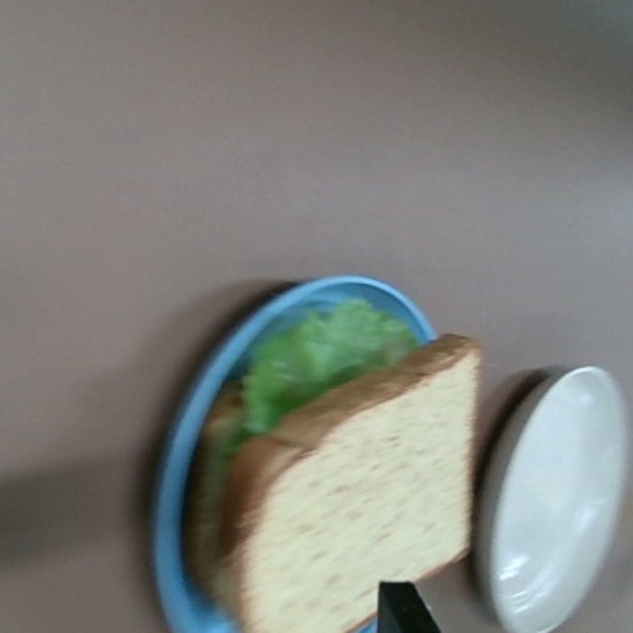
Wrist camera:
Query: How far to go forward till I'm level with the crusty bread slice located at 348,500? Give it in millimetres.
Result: 138 millimetres along the approach axis.
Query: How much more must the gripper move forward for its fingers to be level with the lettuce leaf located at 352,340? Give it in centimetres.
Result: The lettuce leaf located at 352,340 is 19 centimetres ahead.
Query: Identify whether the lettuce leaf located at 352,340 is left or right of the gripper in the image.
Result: The answer is right.
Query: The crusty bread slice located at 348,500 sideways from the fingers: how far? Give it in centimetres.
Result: Roughly 7 centimetres to the right for the crusty bread slice located at 348,500.
